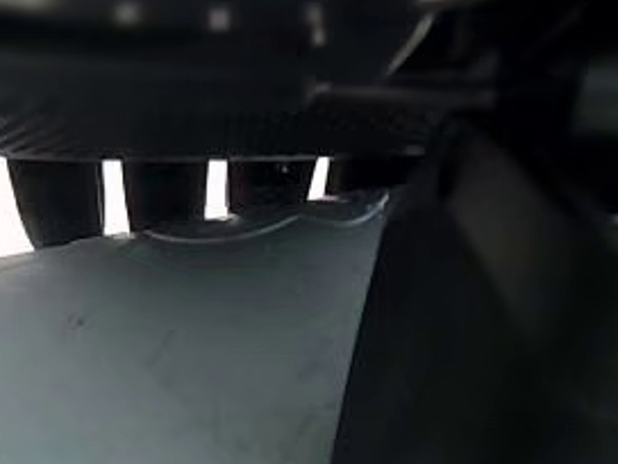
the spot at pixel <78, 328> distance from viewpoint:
7.7 cm
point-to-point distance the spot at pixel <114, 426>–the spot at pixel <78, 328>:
1.3 cm
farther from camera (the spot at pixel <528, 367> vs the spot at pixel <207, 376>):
the spot at pixel <207, 376>
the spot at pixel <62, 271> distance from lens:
8.2 cm
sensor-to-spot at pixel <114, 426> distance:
7.2 cm
